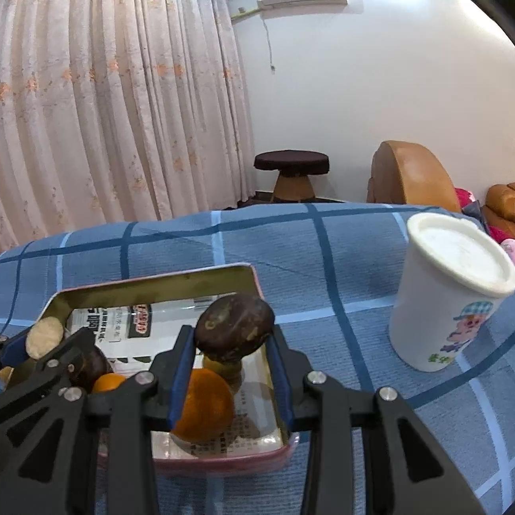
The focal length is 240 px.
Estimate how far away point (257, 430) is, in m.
0.127
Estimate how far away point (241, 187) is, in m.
2.244
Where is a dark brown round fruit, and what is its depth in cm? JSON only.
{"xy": [234, 327], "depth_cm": 10.5}
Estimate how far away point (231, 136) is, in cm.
192.3
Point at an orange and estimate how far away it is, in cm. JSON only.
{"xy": [204, 404], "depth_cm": 11.6}
